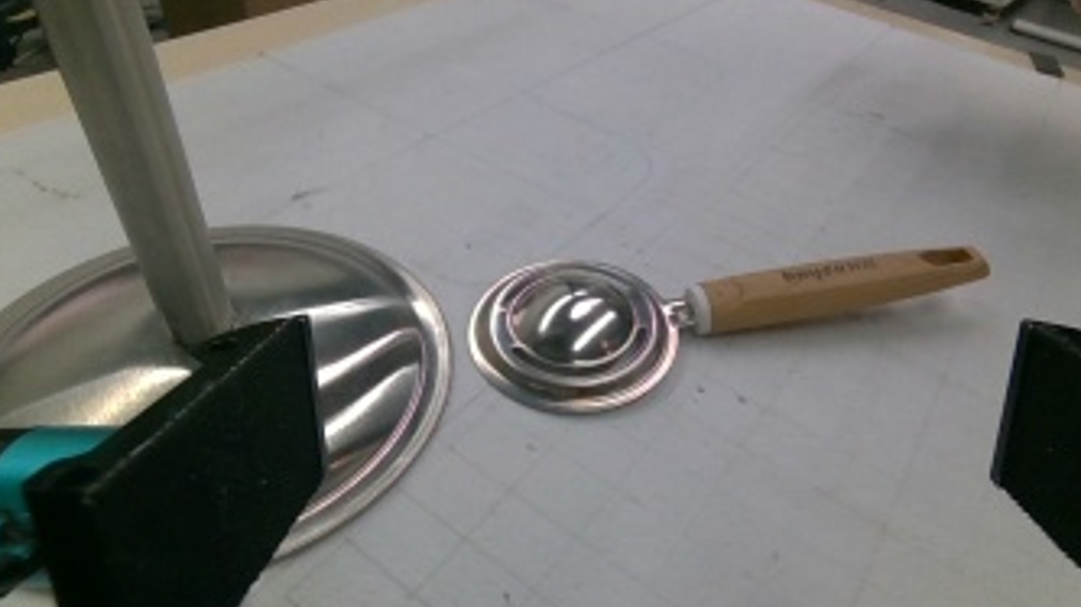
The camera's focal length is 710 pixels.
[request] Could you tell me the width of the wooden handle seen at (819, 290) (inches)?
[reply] 0.8 in.
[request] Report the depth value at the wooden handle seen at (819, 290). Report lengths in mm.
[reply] 262 mm.
